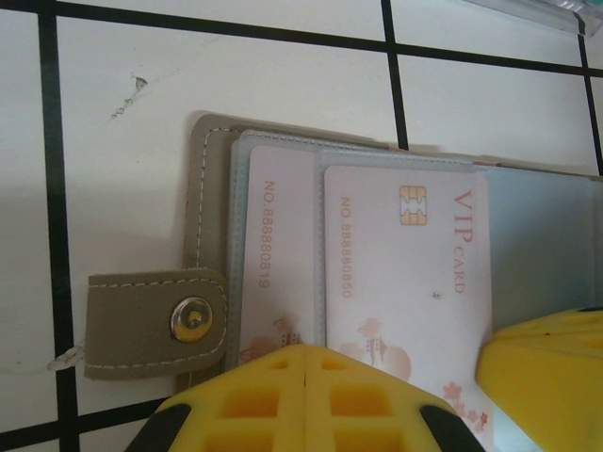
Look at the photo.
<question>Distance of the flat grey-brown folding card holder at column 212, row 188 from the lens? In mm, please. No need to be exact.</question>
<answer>roughly 97 millimetres</answer>
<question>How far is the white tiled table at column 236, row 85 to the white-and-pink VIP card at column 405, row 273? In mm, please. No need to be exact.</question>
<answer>roughly 71 millimetres</answer>
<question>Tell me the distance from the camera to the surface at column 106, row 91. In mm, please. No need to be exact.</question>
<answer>roughly 93 millimetres</answer>
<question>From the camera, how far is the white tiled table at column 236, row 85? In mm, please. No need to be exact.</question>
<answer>roughly 105 millimetres</answer>
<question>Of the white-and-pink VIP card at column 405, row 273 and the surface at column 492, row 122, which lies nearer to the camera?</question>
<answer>the white-and-pink VIP card at column 405, row 273</answer>
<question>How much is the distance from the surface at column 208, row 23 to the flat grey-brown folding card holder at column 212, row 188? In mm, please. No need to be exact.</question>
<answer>roughly 48 millimetres</answer>
